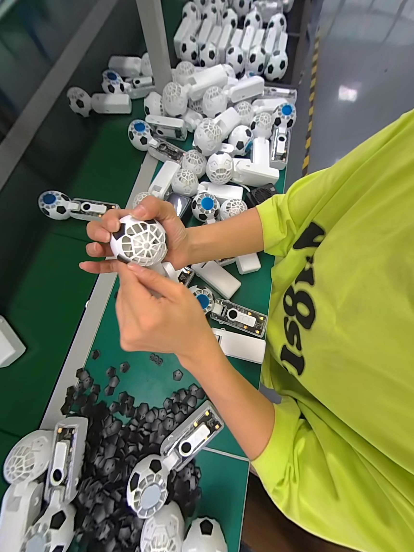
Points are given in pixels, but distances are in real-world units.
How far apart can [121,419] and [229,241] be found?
386mm

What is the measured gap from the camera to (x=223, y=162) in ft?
1.266

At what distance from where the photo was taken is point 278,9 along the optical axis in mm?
654

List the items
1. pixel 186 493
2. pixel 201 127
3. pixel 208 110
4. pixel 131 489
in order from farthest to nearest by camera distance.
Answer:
pixel 208 110 → pixel 201 127 → pixel 186 493 → pixel 131 489

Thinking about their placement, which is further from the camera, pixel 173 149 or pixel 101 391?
pixel 173 149

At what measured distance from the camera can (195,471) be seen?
31.6cm

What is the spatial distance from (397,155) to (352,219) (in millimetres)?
67

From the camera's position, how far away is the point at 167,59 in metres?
0.484

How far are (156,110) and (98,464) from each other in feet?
2.595

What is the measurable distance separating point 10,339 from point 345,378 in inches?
22.62

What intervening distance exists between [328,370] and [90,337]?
0.430 meters

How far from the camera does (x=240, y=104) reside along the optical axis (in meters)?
0.471

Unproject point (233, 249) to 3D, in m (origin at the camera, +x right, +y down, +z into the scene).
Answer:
(0.047, -0.048, 0.321)

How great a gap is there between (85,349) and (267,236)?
0.433 meters

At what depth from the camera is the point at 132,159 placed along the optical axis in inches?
29.41

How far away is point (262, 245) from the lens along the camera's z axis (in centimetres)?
35.6

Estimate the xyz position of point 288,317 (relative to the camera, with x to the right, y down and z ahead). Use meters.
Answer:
(0.151, 0.076, 0.333)

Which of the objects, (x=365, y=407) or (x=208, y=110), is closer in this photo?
(x=365, y=407)

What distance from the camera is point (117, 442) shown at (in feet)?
1.047

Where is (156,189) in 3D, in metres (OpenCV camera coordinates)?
(-0.125, -0.213, 0.443)

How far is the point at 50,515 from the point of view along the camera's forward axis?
10.56 inches

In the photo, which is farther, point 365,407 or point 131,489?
point 131,489

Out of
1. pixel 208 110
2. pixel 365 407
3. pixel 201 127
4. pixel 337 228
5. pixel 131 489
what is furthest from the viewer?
pixel 208 110
